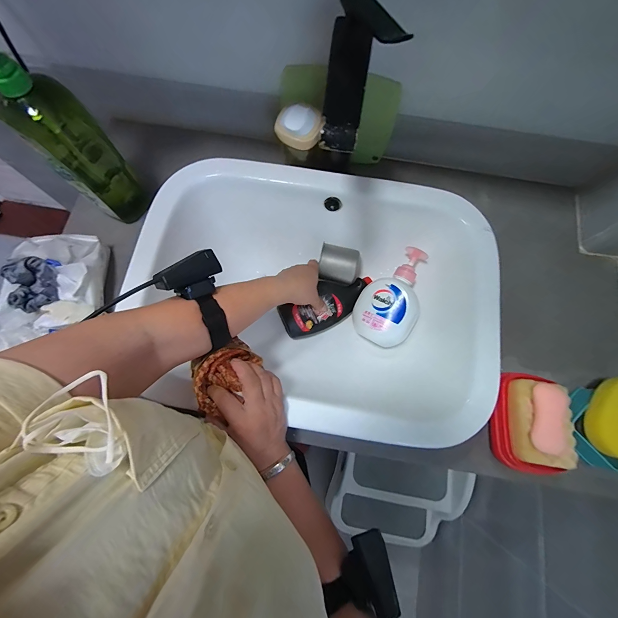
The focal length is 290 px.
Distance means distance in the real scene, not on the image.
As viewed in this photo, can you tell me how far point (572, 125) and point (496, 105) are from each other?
15.7 cm

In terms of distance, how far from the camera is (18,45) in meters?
0.476

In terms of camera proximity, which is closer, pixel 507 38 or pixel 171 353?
pixel 171 353

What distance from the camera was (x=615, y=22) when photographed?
0.522 metres

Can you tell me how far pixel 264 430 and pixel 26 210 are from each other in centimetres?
182.4

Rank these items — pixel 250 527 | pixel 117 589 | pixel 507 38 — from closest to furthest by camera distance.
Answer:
pixel 117 589, pixel 250 527, pixel 507 38

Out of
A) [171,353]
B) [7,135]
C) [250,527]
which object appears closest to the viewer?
[250,527]

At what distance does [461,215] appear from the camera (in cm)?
48.5

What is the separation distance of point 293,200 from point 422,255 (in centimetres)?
24.4

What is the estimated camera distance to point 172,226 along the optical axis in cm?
48.2

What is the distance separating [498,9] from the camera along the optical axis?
0.561m

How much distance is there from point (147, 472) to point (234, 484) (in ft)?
0.270

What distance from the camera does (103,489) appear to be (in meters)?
0.170

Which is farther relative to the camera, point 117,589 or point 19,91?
point 19,91

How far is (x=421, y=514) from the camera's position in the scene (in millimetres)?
996

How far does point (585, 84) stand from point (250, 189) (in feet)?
2.278

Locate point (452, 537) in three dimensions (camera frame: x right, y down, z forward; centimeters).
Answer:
(44.1, 70.2, 90.5)

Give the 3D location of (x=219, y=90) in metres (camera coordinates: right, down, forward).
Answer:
(-0.161, -0.393, 0.528)

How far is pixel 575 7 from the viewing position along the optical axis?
0.530m

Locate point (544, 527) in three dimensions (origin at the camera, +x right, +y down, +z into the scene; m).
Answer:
(0.487, 0.451, 0.608)

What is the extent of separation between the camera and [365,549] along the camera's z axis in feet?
1.023

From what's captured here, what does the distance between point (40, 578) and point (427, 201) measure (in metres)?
0.571

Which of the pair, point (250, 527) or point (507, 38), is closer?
point (250, 527)
